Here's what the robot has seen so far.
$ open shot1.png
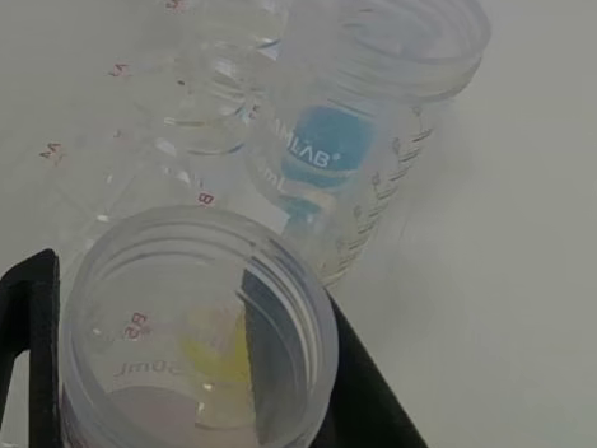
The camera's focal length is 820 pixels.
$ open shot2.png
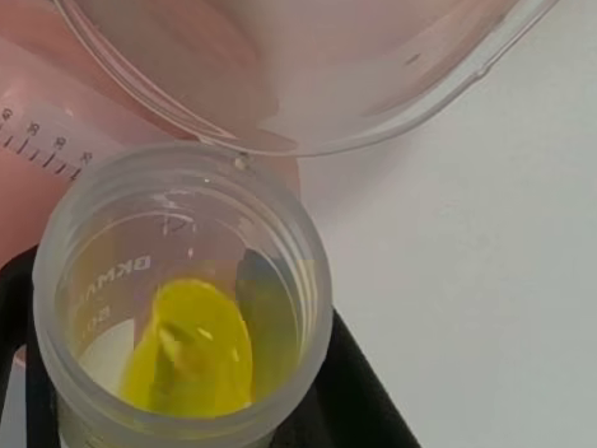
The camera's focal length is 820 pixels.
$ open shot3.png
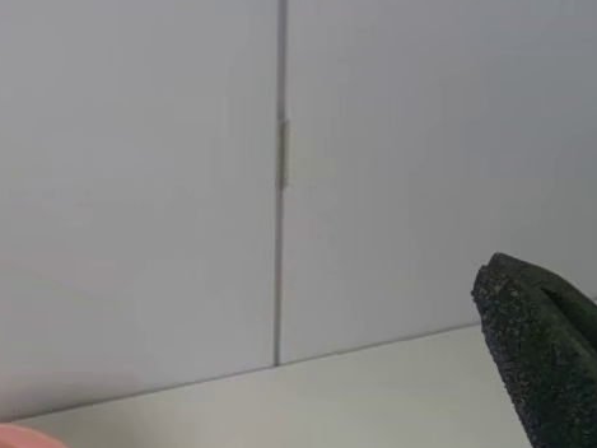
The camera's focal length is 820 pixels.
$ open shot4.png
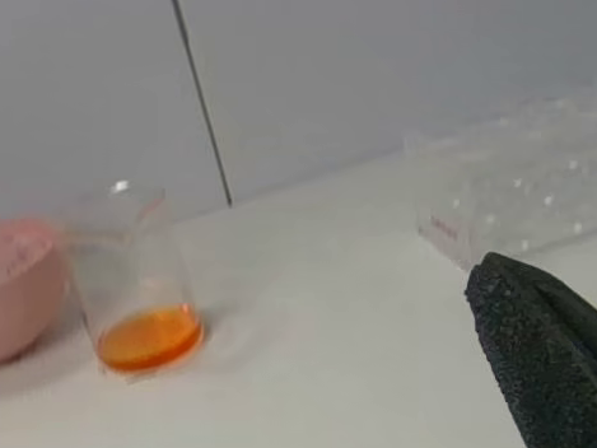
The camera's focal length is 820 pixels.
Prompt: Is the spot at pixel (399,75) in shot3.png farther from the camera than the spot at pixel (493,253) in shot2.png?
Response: Yes.

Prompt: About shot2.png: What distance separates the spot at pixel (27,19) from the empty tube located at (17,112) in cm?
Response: 2.6

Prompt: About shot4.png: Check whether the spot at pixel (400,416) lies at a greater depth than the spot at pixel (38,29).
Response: No.

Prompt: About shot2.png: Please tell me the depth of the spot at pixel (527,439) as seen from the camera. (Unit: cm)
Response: 31.8

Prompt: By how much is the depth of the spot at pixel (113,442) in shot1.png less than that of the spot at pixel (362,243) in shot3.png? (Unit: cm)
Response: 46.6

